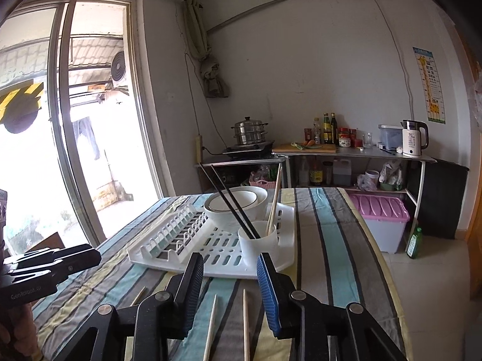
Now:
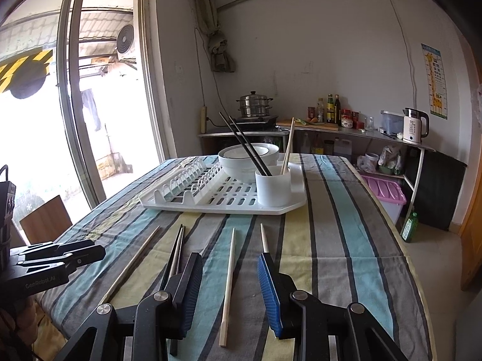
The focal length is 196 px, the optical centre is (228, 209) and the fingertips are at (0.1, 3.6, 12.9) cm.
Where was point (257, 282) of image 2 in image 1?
[233, 357]
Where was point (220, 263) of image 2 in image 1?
[199, 335]
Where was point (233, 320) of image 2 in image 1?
out of view
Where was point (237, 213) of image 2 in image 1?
[221, 277]
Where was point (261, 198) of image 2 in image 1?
[246, 259]
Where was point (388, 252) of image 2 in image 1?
[380, 315]
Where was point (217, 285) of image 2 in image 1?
[194, 358]
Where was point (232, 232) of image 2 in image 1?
[214, 299]
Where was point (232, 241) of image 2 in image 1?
[212, 310]
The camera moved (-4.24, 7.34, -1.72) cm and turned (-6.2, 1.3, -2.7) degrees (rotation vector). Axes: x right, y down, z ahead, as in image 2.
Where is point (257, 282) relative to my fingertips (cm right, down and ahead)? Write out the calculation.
In image 1: (233, 357)
Lens distortion: too large to triangulate
Depth ≈ 22.9 cm
Right of the camera ≈ 3.5 cm
Down from the camera ≈ 9.0 cm
From the fingertips = (right, down, depth) - fingertips = (3.5, 9.0, 22.9) - (0.1, 3.6, 12.9) = (3.4, 5.4, 10.0) cm
Between the fingers? no
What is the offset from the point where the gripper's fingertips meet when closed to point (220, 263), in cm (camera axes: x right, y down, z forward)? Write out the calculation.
In image 1: (199, 335)
Lens distortion: too large to triangulate
Depth ≈ 26.5 cm
Right of the camera ≈ -1.1 cm
Down from the camera ≈ 7.5 cm
From the fingertips = (right, down, depth) - fingertips = (-1.1, 7.5, 26.5) - (0.1, 3.6, 12.9) = (-1.2, 3.9, 13.6) cm
Between the fingers? no
